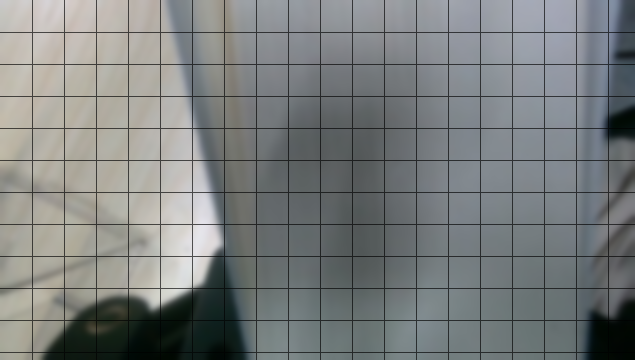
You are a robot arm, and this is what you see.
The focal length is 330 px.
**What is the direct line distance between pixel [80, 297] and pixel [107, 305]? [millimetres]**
It's about 276 mm.

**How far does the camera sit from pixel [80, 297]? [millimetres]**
Looks like 275 mm.

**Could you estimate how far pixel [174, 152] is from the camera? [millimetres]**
Pixel [174, 152] sits about 282 mm away.

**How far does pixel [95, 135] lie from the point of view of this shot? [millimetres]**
Its depth is about 278 mm.

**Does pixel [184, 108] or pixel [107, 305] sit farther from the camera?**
I'd go with pixel [184, 108].

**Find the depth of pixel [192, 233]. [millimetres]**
It's about 282 mm away.

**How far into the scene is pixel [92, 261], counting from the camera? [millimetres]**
Around 276 mm.

